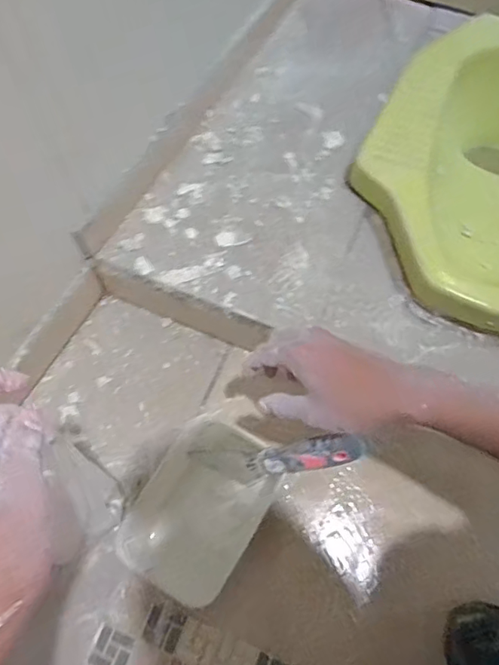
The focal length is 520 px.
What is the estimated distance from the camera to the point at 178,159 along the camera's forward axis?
69.9 cm

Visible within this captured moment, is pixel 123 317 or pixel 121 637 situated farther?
pixel 123 317

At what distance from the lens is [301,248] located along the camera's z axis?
648mm

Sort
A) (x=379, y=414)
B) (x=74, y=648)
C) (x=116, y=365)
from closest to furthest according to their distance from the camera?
1. (x=379, y=414)
2. (x=74, y=648)
3. (x=116, y=365)

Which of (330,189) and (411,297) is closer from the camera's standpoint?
(411,297)

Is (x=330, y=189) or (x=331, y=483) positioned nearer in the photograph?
(x=331, y=483)

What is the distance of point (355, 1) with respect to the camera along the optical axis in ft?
2.612

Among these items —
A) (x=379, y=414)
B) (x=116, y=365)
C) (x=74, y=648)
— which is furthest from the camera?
(x=116, y=365)

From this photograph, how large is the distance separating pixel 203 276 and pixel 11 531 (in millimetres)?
426

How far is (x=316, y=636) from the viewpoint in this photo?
56.2cm

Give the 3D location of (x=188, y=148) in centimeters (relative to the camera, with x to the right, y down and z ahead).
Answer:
(-8.3, -25.1, 70.4)

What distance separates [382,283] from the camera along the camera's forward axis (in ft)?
2.048

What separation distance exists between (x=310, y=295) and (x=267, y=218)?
0.120 m

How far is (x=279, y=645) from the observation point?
21.94 inches

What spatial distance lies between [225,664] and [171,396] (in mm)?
300

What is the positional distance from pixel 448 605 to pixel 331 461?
0.236 metres

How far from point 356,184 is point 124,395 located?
0.401 m

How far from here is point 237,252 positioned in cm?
64.7

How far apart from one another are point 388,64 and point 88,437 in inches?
27.68

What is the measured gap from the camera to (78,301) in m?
0.666

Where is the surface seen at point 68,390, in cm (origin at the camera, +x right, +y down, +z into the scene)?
(-22.9, 7.4, 65.2)

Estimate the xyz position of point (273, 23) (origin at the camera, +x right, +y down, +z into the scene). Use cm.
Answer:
(3.8, -49.0, 82.1)

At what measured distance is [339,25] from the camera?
80.9cm
